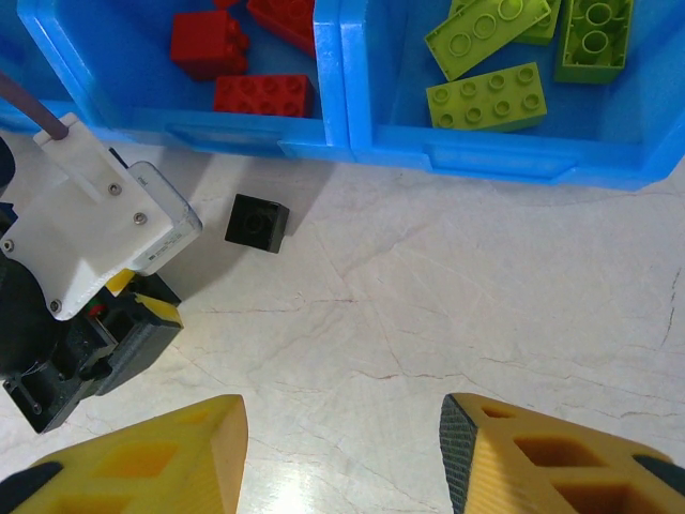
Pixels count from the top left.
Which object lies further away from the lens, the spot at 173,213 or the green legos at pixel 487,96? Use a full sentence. Between the spot at 173,213 and the green legos at pixel 487,96, the one lying at greater depth is the green legos at pixel 487,96.
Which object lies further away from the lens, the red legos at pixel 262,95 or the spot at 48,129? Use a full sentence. Between the red legos at pixel 262,95 and the spot at 48,129, the one lying at greater depth is the red legos at pixel 262,95.
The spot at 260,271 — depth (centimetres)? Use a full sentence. The spot at 260,271 appears at a camera distance of 29 centimetres.
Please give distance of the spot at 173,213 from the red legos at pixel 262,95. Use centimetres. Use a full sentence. The distance of the spot at 173,213 from the red legos at pixel 262,95 is about 12 centimetres.
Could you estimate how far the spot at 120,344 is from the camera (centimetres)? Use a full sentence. The spot at 120,344 sits 22 centimetres from the camera.
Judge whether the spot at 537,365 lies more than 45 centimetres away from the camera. nope
